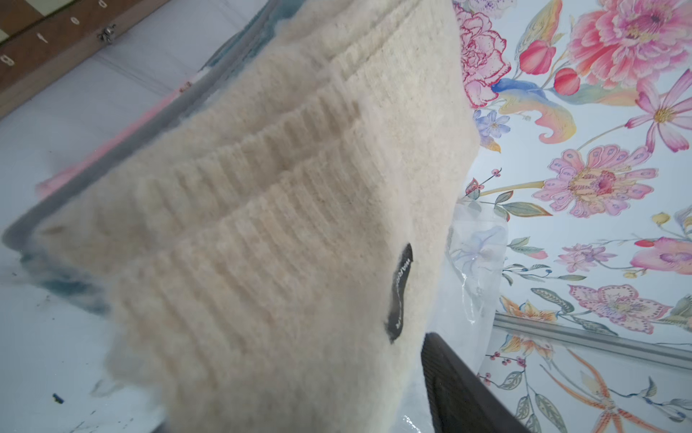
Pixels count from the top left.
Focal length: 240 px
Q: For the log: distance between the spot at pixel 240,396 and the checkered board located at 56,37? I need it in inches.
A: 10.5in
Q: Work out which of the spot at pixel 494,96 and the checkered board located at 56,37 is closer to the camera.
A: the checkered board located at 56,37
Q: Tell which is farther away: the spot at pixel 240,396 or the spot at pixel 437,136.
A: the spot at pixel 437,136
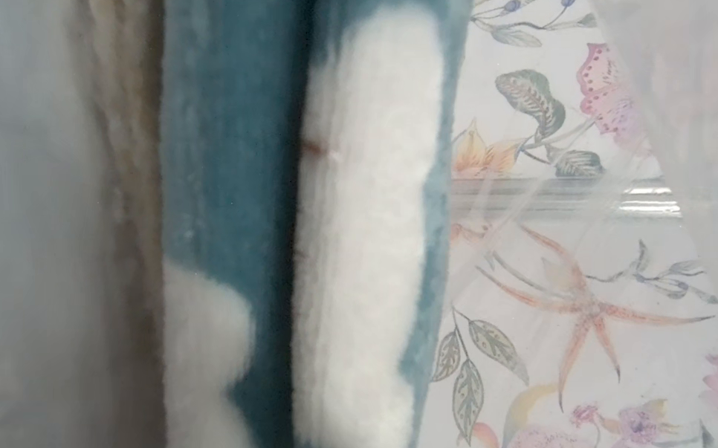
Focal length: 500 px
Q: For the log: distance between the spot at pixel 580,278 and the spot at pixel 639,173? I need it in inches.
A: 5.6in
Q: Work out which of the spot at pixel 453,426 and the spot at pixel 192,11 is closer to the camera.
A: the spot at pixel 192,11
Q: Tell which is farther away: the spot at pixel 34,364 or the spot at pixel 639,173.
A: the spot at pixel 639,173
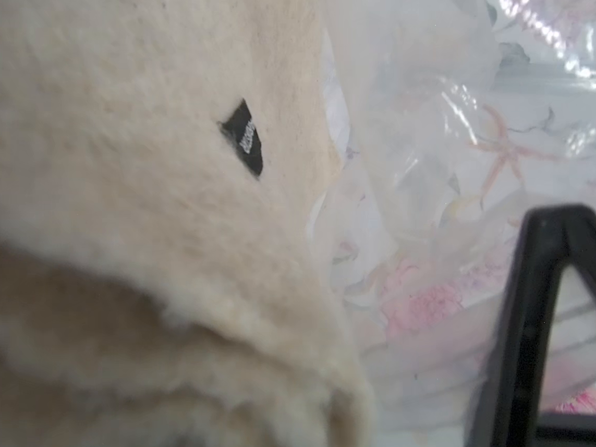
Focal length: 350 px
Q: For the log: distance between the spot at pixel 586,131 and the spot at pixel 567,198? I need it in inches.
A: 5.0in
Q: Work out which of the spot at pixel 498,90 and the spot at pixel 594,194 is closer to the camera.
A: the spot at pixel 594,194
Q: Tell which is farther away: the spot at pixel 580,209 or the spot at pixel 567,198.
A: the spot at pixel 567,198
